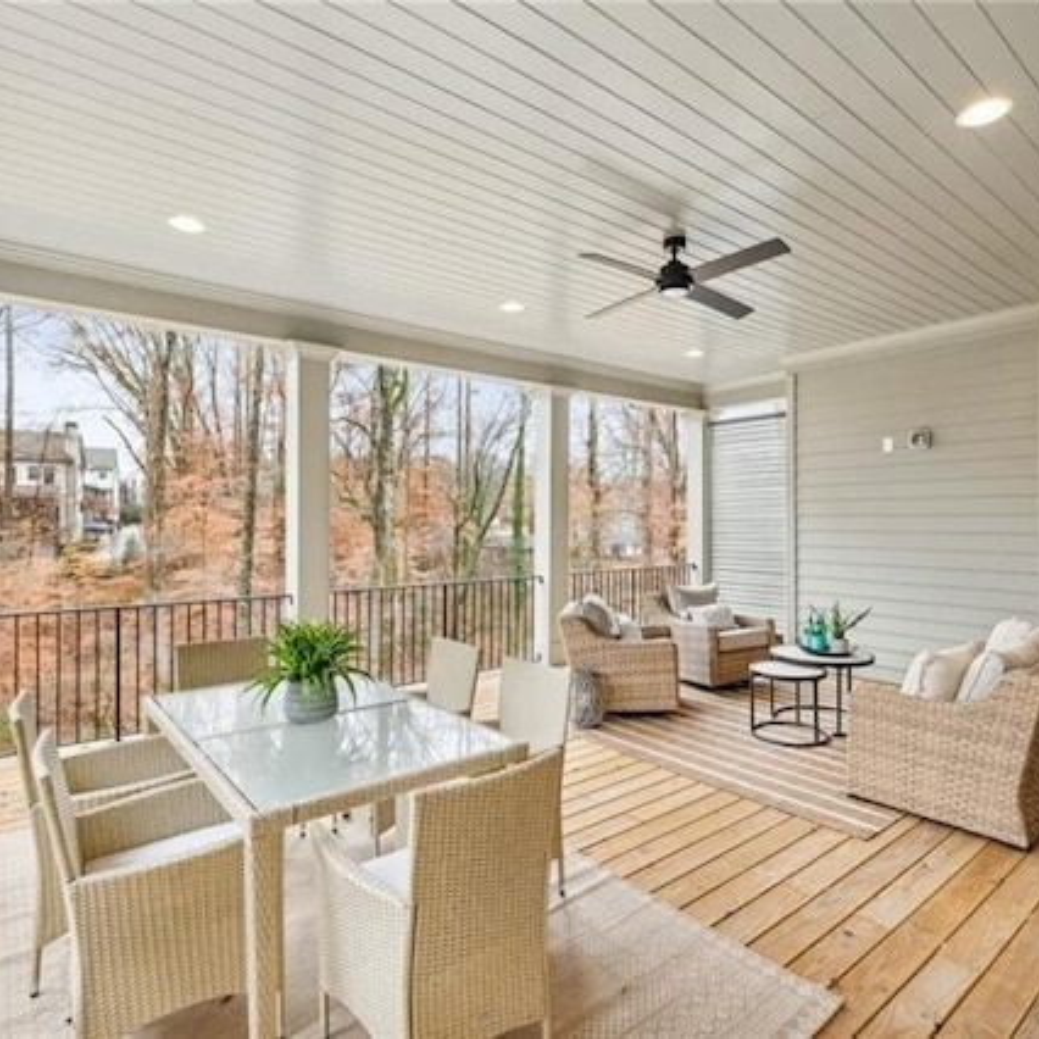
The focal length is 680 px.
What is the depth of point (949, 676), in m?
3.32
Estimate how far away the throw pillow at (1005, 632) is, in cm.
398.4
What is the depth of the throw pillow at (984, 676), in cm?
320.5
